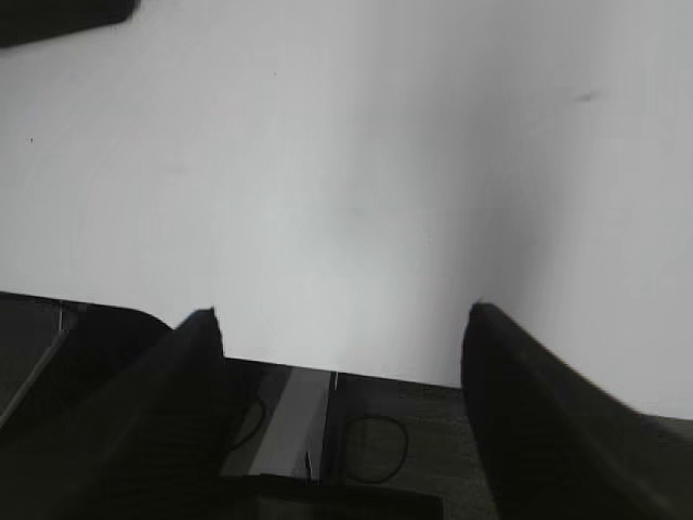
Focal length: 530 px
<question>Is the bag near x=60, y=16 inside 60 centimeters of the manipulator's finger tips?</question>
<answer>Yes.</answer>
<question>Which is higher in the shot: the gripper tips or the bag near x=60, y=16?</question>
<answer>The bag near x=60, y=16.</answer>
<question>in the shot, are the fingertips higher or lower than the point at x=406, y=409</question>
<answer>Higher.</answer>
